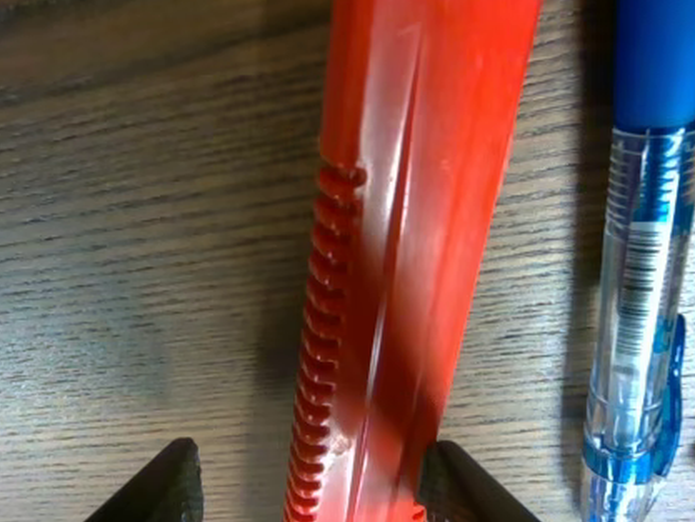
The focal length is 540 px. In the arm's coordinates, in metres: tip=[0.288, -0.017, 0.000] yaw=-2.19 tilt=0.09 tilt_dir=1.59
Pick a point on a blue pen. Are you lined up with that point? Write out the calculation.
Blue pen: at (677, 0)
Where the gripper would land: (314, 465)
Error right in the picture ≈ 0.041 m
Error up in the picture ≈ 0.073 m
Picture right, in the arm's axes = (cos(yaw), sin(yaw)) = (cos(-2.19), sin(-2.19)) = (-0.580, -0.814)
Picture up, in the arm's axes = (-sin(yaw), cos(yaw)) = (0.814, -0.580)
Move = error right × picture right + error up × picture up = 0.041 × (-0.580, -0.814) + 0.073 × (0.814, -0.580) = (0.036, -0.076) m
Goal = tip + move = (0.288, -0.017) + (0.036, -0.076) = (0.324, -0.093) m
Length of the move = √(0.036² + (-0.076)²) = 0.084 m
Lined up (within 0.02 m)? 0.084 ≥ 0.02, so no
